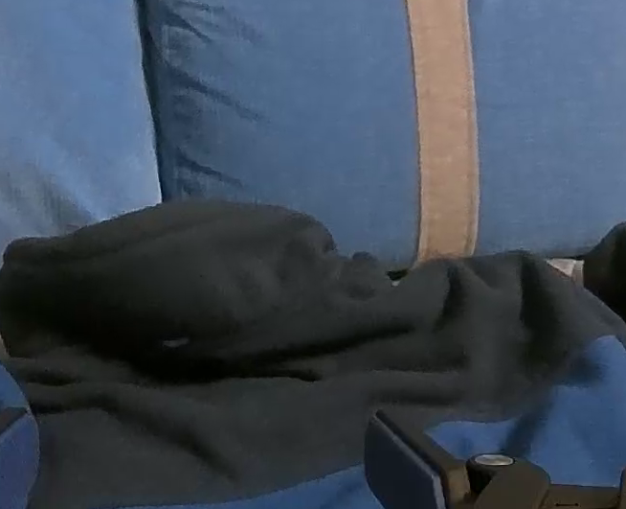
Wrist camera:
Depth estimate for the spot at pixel x=120, y=236, please.
355 mm
Depth estimate for the spot at pixel x=488, y=401, please.
349 mm
Depth estimate for the spot at pixel x=416, y=77, please.
471 mm
Depth estimate for the spot at pixel x=319, y=156, please.
465 mm
Depth estimate for the spot at pixel x=243, y=345, please.
361 mm
Depth estimate for the spot at pixel x=492, y=72, please.
482 mm
Find the distance between the spot at pixel x=52, y=309 and the camera.
358 mm
